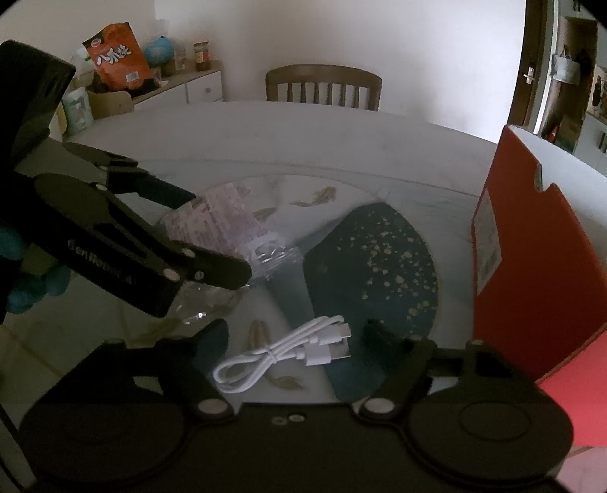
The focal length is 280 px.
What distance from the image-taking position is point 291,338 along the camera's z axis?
0.149m

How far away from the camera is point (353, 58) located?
0.924m

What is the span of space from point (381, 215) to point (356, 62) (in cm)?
104.0

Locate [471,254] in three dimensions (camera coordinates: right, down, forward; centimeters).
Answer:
(15.5, -0.5, 21.8)

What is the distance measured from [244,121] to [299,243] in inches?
13.42

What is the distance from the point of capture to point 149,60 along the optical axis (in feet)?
2.935

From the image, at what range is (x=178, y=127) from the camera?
45.0 centimetres

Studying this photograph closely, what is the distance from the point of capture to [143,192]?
195mm

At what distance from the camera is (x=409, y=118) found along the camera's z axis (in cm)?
49.4

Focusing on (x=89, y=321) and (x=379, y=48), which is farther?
(x=379, y=48)

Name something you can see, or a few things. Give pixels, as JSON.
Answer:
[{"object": "coiled white cable", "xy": [281, 353]}]

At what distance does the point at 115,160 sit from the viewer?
0.557 feet

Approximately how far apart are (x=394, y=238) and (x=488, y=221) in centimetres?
8.4

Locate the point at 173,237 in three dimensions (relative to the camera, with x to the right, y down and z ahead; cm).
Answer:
(-8.2, -1.6, 17.7)

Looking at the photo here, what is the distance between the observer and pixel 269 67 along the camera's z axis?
1018mm

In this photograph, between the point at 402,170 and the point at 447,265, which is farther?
the point at 402,170

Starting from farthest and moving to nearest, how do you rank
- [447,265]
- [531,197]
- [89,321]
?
[447,265], [89,321], [531,197]

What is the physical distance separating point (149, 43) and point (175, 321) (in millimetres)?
1368
